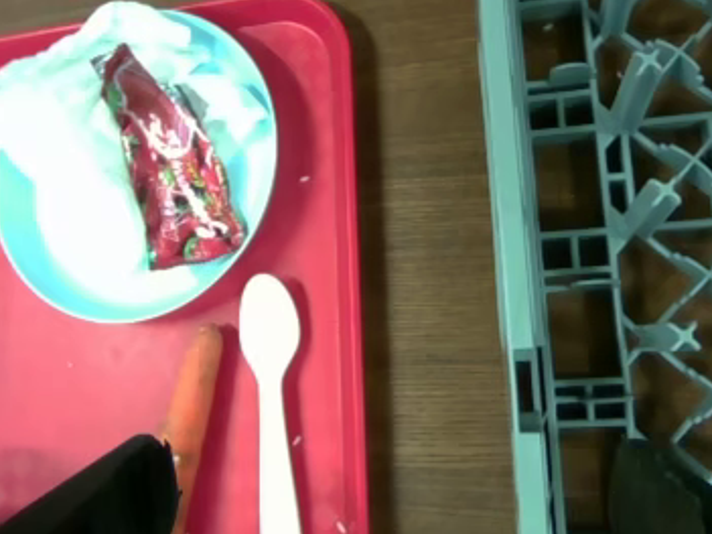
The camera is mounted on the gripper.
In this image, the farther of the spoon at (x=268, y=317) and the red tray at (x=25, y=388) from the gripper's fingertips is the red tray.
Relative to the spoon at (x=268, y=317), the blue bowl at (x=165, y=289) is, in the camera's directions, 0.06 meters to the left, 0.01 meters up and 0.02 meters forward.
Horizontal move in the image needed to bring the red wrapper at (x=179, y=175) to the red tray at (x=25, y=388): left.
For the red tray at (x=25, y=388) versus the red wrapper at (x=179, y=175) in the camera frame, the vertical direction is down.
